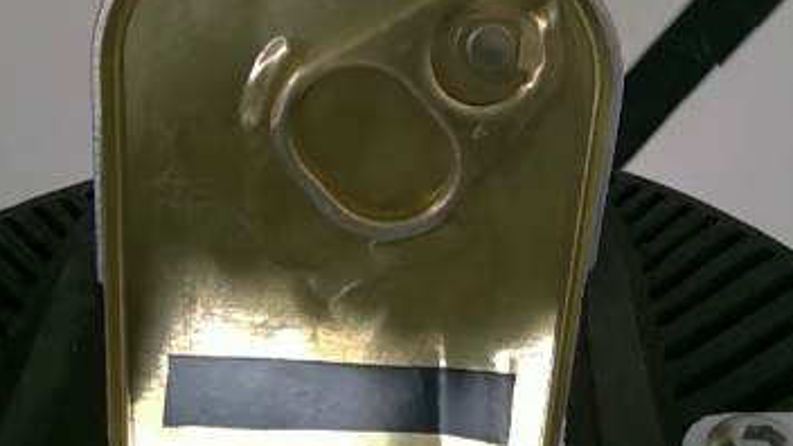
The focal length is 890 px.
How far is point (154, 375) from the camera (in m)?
0.098
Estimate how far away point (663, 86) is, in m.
0.247
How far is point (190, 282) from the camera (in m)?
0.096
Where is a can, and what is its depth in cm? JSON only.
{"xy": [359, 102], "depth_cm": 9.4}
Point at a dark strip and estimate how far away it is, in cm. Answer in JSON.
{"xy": [215, 393], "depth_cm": 9.8}
